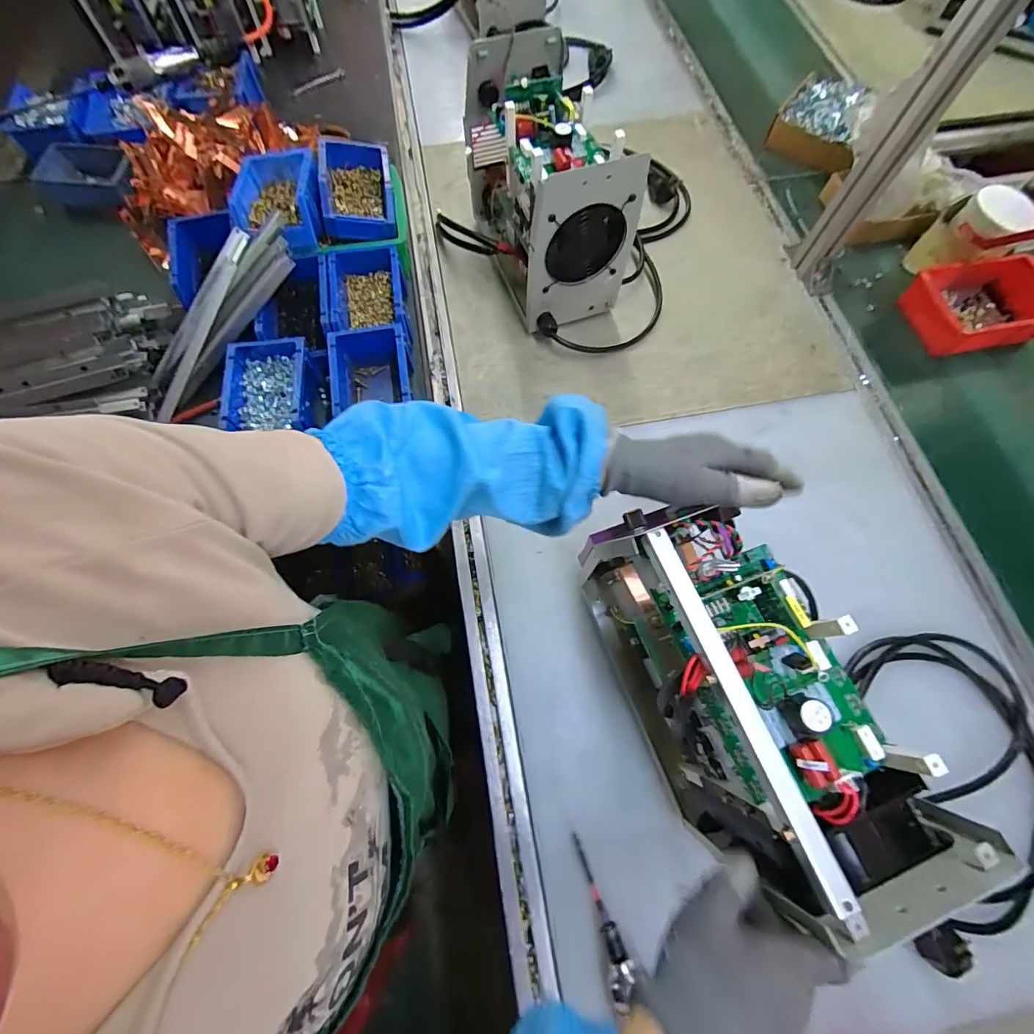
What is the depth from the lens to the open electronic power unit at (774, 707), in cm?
41.4
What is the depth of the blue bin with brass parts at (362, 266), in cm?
64.2
